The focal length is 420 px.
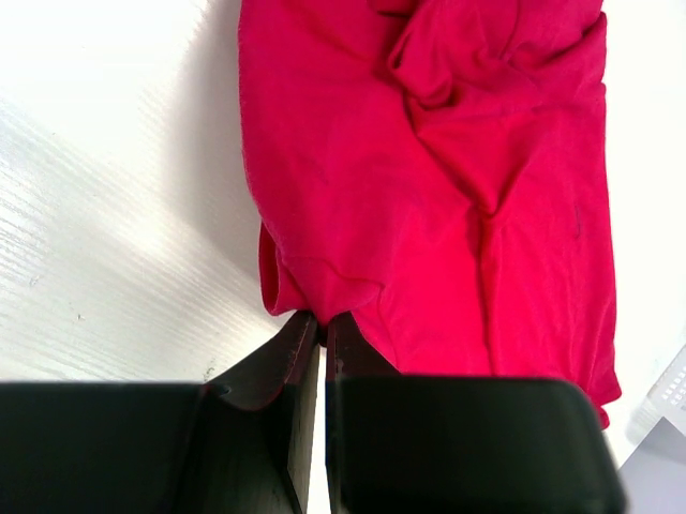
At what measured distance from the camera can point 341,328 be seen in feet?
0.38

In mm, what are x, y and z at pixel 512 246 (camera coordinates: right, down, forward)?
(131, -12, 314)

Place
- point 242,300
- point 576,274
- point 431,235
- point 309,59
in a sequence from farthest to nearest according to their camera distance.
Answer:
point 576,274, point 431,235, point 242,300, point 309,59

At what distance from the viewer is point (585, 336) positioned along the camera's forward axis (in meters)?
0.41

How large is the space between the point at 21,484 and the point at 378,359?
7.2 centimetres

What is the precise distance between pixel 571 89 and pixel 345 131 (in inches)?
6.64

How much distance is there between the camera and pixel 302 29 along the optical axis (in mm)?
183

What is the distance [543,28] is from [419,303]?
0.587ft

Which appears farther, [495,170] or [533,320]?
[533,320]

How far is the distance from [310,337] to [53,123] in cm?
13.1

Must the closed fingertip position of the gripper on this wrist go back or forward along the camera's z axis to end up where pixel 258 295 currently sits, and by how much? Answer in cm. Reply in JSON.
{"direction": "forward", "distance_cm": 8.4}

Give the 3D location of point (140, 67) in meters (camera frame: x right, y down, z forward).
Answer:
(-0.079, -0.078, 0.165)

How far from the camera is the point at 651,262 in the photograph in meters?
0.46

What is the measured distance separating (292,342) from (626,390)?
662mm

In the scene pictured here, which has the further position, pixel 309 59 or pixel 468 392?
pixel 309 59

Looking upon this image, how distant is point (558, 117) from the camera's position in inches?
11.06

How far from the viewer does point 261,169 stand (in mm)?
165

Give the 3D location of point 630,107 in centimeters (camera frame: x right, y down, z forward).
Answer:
(23.4, -12.5, 33.1)

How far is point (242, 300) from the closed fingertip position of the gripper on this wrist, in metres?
0.09

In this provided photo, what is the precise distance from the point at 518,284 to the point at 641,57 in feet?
0.63

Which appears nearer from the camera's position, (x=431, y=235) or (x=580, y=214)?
(x=431, y=235)

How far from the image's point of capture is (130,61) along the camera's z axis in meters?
0.16

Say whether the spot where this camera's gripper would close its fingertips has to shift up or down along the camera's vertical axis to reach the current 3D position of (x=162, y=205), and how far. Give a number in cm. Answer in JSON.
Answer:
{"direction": "up", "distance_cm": 4.3}

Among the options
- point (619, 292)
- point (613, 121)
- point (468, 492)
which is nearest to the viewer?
point (468, 492)

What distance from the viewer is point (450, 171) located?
259 millimetres

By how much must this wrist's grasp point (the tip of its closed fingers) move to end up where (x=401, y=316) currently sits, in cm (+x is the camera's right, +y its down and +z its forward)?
(4.7, 1.8, 12.8)

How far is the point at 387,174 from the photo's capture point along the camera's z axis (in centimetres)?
22.8
